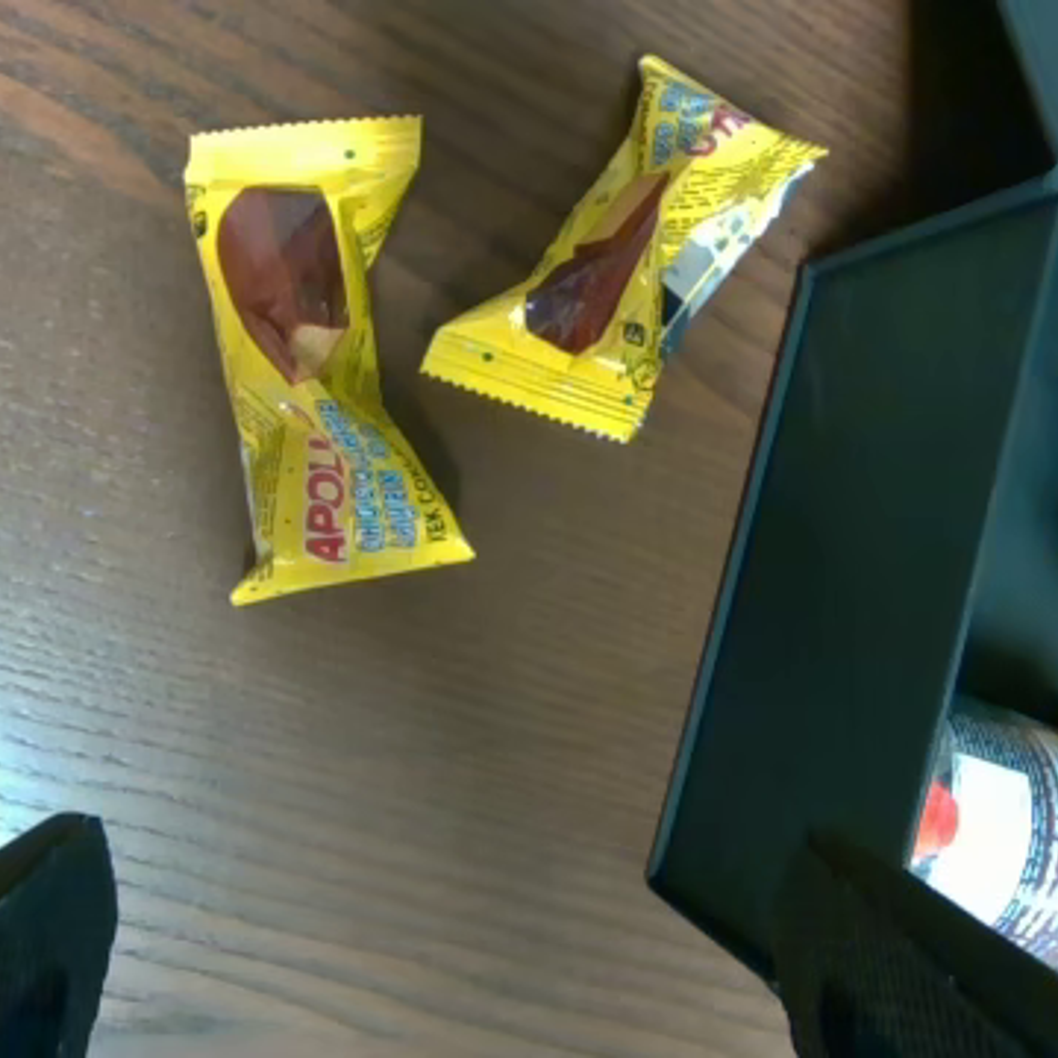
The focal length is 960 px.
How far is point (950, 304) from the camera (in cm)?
21.8
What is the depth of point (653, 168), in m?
0.235
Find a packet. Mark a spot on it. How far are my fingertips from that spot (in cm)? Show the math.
Where the fingertips would meet: at (430, 868), depth ≈ 9.5 cm
Packet: at (292, 186), depth ≈ 20.7 cm
Forward = object depth − fingertip depth = 20.7 − 9.5 = 11.2 cm
Right of the fingertips ≈ -3.1 cm
Down from the fingertips ≈ -10.8 cm
Total distance = √(forward² + right² + down²) = √(11.2² + (-3.1)² + (-10.8)²) = 15.9 cm
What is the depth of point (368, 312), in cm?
22.5
